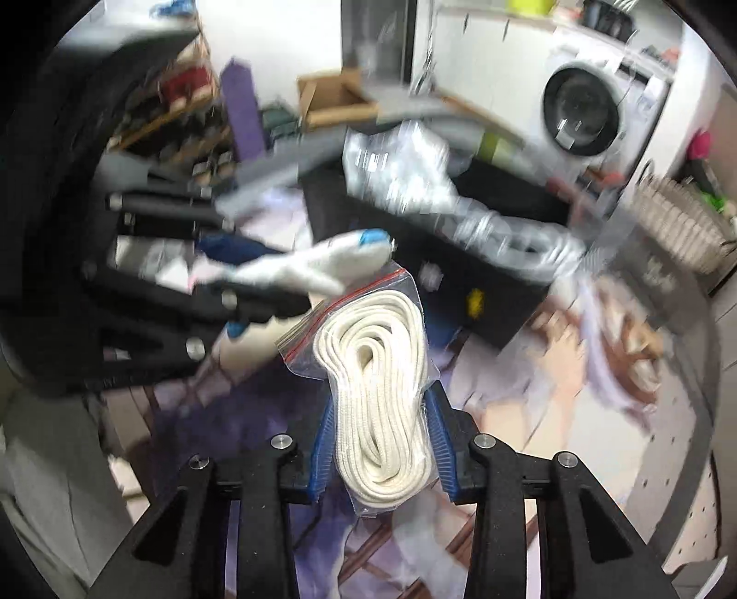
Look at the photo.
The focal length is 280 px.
Between the spot at pixel (478, 408) and the spot at pixel (336, 82), the nearer to the camera turns out to be the spot at pixel (478, 408).
In terms of distance to the camera, between the printed mat at (530, 392) and the spot at pixel (259, 244) the larger belongs to the printed mat at (530, 392).
Measured in 3D, the distance from the spot at pixel (241, 414) to the printed mat at (530, 392) is 19.7 cm.
